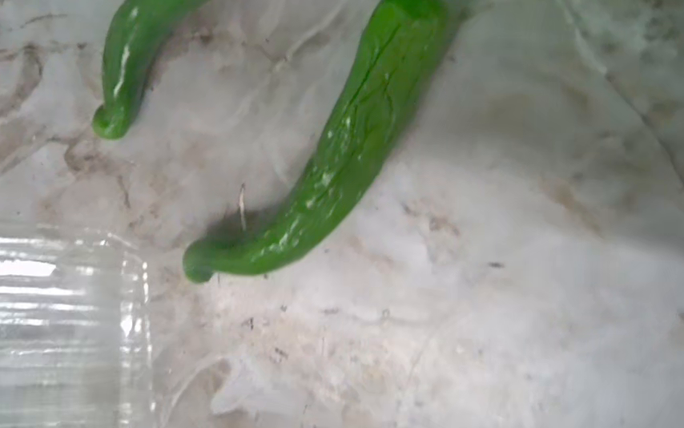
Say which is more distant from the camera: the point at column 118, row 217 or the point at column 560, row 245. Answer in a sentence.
The more distant is the point at column 118, row 217.
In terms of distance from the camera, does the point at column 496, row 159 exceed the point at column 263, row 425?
no
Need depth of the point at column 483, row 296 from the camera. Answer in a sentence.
It's 0.143 metres away.
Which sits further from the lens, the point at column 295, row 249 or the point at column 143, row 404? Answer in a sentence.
The point at column 143, row 404 is farther.
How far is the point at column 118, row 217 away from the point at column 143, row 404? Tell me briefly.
Just about 0.066 metres.
